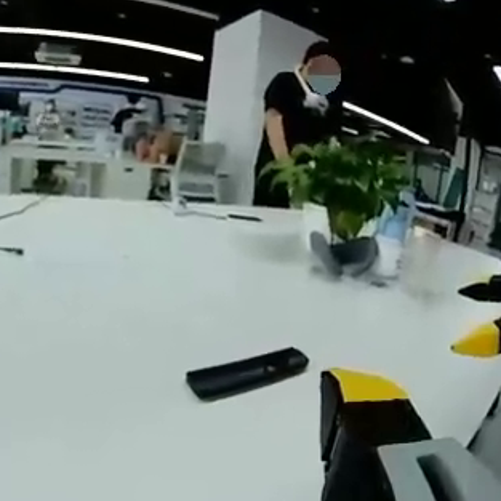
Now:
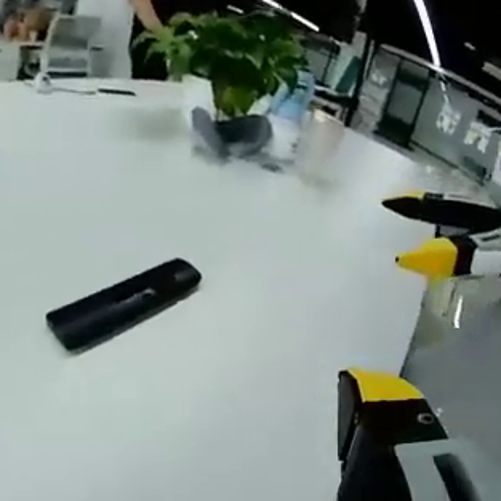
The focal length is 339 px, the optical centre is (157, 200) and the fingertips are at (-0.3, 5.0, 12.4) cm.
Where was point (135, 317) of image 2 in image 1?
[254, 384]
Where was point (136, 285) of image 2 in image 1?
[259, 362]
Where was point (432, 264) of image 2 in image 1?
[482, 347]
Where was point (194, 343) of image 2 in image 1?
[298, 407]
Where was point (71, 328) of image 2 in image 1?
[205, 386]
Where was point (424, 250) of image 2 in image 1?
[474, 335]
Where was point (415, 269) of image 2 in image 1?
[469, 354]
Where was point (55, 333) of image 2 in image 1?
[192, 388]
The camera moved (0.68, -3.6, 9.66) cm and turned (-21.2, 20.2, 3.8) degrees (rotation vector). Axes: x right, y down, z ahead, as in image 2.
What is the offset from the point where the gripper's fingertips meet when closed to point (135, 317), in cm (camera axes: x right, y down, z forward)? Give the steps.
In image 1: (254, 384)
Lens distortion: too large to triangulate
Depth ≈ 26.7 cm
Right of the camera ≈ -1.8 cm
Down from the camera ≈ 9.6 cm
From the fingertips = (right, down, depth) − fingertips = (-1.8, 9.6, 26.7) − (-0.3, 5.0, 12.4) = (-1.5, 4.6, 14.3) cm
If I closed now, would that point be between the fingertips? no
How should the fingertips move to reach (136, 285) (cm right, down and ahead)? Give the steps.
In image 1: (259, 362)
Lens distortion: too large to triangulate
Depth ≈ 29.3 cm
Right of the camera ≈ -1.9 cm
Down from the camera ≈ 7.5 cm
From the fingertips = (right, down, depth) − fingertips = (-1.9, 7.5, 29.3) − (-0.3, 5.0, 12.4) = (-1.6, 2.5, 16.9) cm
If I closed now, would that point be between the fingertips? no
